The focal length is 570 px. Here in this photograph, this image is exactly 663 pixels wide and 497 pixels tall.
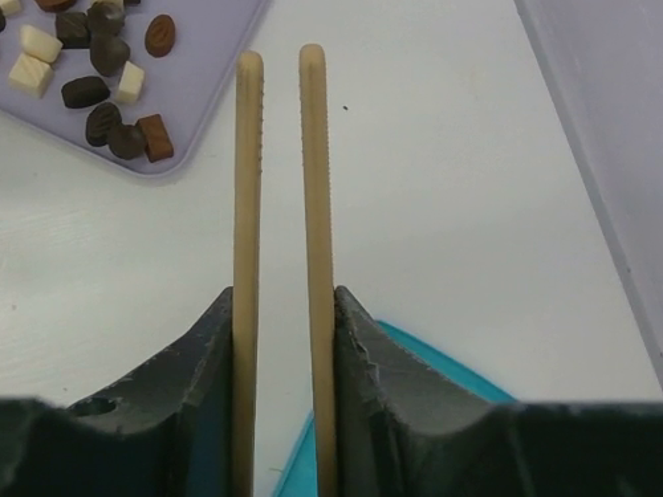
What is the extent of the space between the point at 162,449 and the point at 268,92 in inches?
18.78

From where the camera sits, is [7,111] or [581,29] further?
[581,29]

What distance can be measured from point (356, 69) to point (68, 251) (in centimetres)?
30.6

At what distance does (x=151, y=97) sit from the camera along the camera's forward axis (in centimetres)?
46.2

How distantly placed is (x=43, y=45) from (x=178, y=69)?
10.7cm

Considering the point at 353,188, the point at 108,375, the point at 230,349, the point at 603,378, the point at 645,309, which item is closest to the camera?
the point at 230,349

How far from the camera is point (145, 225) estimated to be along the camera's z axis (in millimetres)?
443

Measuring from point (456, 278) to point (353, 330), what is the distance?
17.33 inches

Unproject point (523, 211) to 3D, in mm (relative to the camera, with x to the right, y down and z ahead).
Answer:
(187, -37, 578)

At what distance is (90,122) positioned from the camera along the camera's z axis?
1.415ft

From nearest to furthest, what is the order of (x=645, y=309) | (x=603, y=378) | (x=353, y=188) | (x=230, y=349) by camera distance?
1. (x=230, y=349)
2. (x=353, y=188)
3. (x=603, y=378)
4. (x=645, y=309)

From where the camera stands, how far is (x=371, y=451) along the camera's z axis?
0.229 feet

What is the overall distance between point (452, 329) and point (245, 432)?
425 mm

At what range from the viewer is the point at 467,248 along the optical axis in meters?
0.545

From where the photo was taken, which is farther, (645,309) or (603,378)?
(645,309)

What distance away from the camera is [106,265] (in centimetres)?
42.6

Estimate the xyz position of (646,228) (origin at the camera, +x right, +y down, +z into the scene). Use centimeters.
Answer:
(31.6, -2.0, 59.7)

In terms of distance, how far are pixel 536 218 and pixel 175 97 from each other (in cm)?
36.4

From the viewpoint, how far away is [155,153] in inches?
17.41

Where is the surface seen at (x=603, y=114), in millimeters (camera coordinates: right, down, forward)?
(280, -139, 606)

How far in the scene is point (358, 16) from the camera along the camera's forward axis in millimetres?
555

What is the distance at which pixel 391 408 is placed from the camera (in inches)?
2.80
